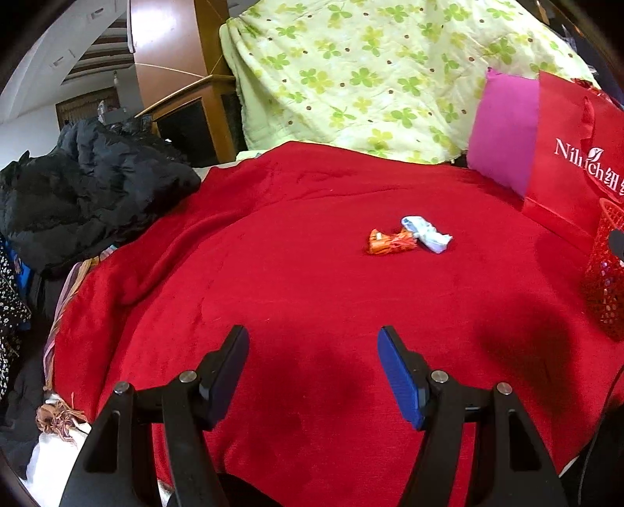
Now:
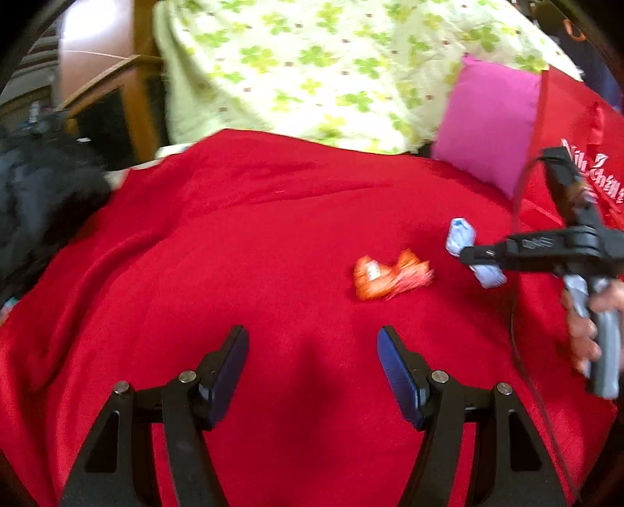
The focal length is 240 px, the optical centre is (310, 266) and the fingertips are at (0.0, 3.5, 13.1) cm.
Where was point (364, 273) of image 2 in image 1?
[373, 238]
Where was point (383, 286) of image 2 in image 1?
[383, 243]
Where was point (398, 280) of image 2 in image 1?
[392, 241]
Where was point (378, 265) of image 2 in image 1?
[381, 233]
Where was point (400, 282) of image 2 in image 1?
[394, 242]
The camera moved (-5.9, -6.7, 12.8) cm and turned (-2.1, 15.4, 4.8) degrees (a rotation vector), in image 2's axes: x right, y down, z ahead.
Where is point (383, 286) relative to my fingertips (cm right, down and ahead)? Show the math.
In image 1: (383, 243)
Lens distortion: small
Without the rotation = (383, 243) rotated by (2.1, -15.4, -4.8) degrees = (314, 232)
Disparity in x = 314 - 383 = -69 px
Pixels from centre = 314 - 310 = 4 px
Depth = (focal length * move right - pixels from centre * move ahead) / disparity = (240 * (-5.9) - 4 * 12.8) / (-69) = (-1416 - 51.2) / (-69) = -1467.2 / (-69) = 21.3 cm
Right of the camera ≈ 6.7 cm
Down from the camera ≈ 1.8 cm
Offset = (right, down, depth) - fingertips = (6.7, 1.8, 21.3) - (0.0, 3.5, 13.1) = (6.7, -1.7, 8.2) cm
Between the fingers? no
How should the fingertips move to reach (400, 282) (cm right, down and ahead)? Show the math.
In image 1: (394, 242)
Lens distortion: small
Without the rotation = (394, 242) rotated by (2.1, -15.4, -4.8) degrees = (324, 231)
Disparity in x = 324 - 400 = -76 px
Pixels from centre = 324 - 310 = 14 px
Depth = (focal length * move right - pixels from centre * move ahead) / disparity = (240 * (-5.9) - 14 * 12.8) / (-76) = (-1416 - 179.2) / (-76) = -1595.2 / (-76) = 21.0 cm
Right of the camera ≈ 8.3 cm
Down from the camera ≈ 1.5 cm
Offset = (right, down, depth) - fingertips = (8.3, 1.5, 21.0) - (0.0, 3.5, 13.1) = (8.3, -2.0, 7.9) cm
Between the fingers? no
